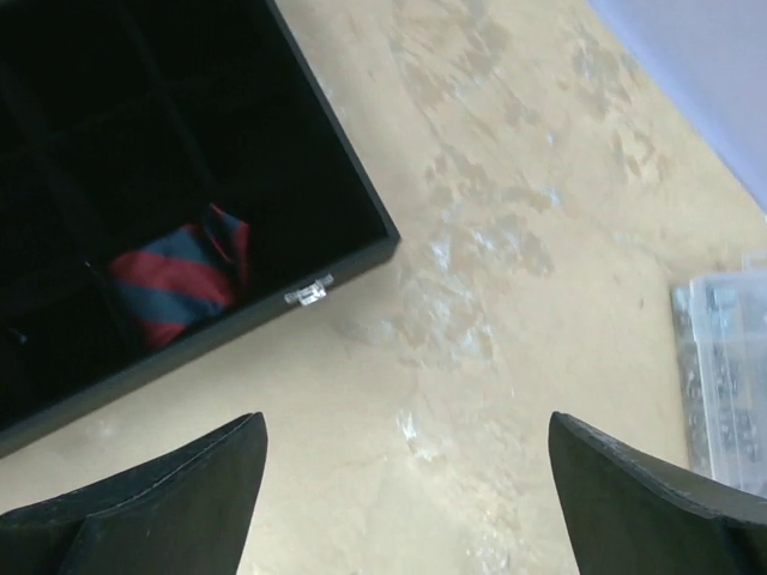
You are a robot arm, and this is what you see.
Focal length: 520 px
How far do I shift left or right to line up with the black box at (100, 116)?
20.3 cm left
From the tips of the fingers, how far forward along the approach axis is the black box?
25.1 cm
